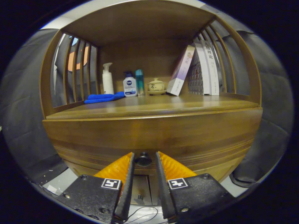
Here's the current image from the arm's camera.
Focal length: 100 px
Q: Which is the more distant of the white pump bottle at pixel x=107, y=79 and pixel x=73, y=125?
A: the white pump bottle at pixel x=107, y=79
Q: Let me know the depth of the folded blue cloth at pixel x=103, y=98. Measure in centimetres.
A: 34.3 cm
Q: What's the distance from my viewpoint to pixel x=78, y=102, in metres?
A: 0.300 m
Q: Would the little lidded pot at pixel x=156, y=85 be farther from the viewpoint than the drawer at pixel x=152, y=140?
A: yes
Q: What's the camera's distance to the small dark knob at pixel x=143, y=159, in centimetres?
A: 12.7 cm
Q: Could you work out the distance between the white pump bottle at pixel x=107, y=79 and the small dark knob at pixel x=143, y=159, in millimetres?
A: 398 mm
